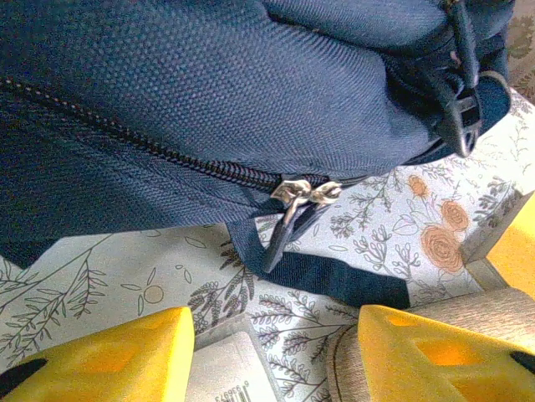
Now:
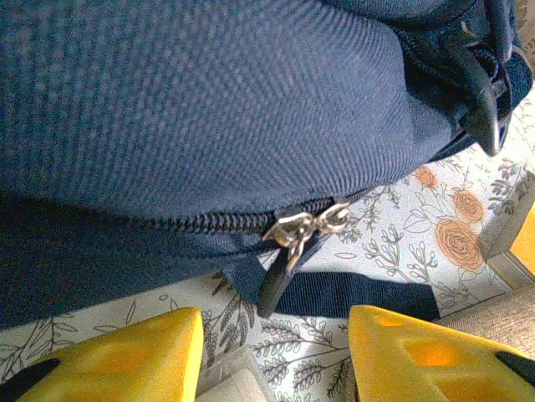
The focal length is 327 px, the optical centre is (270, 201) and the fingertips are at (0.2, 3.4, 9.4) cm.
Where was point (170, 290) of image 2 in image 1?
[184, 260]
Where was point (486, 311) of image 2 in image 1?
[454, 304]
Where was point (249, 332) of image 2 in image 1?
[248, 303]
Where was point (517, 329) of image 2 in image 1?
[478, 320]
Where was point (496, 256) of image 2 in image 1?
[474, 262]
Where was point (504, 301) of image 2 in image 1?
[472, 297]
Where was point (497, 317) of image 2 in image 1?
[462, 309]
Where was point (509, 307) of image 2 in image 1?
[474, 302]
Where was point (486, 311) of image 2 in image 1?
[453, 304]
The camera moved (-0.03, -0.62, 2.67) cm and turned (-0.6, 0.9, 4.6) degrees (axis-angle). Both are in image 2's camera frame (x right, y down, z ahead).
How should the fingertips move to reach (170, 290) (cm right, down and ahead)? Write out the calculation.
Match in image 1: (184, 260)
Lens distortion: small
With the camera's turn undone = (184, 260) rotated by (0.6, -0.9, -4.6) degrees = (184, 264)
Parallax in y = 264 - 290 = -26 px
Pixels from centre = 264 - 201 = 63 px
Depth = (focal length * move down - pixels from centre * move ahead) / parallax = (327 * (-0.62) - 63 * 2.67) / (-26) = (-202.74 - 168.21) / (-26) = -370.95 / (-26) = 14.3 cm
Right of the camera = (x - centre x) * depth / focal length = (170 - 270) * 14.3 / 327 = -4.4 cm
Down from the camera = (y - centre y) * depth / focal length = (290 - 201) * 14.3 / 327 = 3.9 cm
Offset = (right, down, depth) - fingertips = (-4.4, 3.9, 14.3) - (0.2, 3.4, 9.4) = (-4.6, 0.5, 4.9) cm
Would closing now pinch that exact spot? no
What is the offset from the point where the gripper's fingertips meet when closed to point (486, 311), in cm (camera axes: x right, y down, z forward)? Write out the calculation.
Match in image 1: (454, 304)
Lens distortion: small
With the camera's turn undone = (454, 304) rotated by (0.6, -0.9, -4.6) degrees = (454, 285)
Parallax in x = 454 - 486 = -32 px
Pixels from centre = 454 - 270 = 184 px
Depth = (focal length * move right - pixels from centre * move ahead) / parallax = (327 * (-0.03) - 184 * 2.67) / (-32) = (-9.81 - 491.28) / (-32) = -501.09 / (-32) = 15.7 cm
Right of the camera ~ 10.6 cm
Down from the camera ~ 5.4 cm
Offset = (right, down, depth) - fingertips = (10.6, 5.4, 15.7) - (0.2, 3.4, 9.4) = (10.4, 2.0, 6.3) cm
Would closing now pinch that exact spot? no
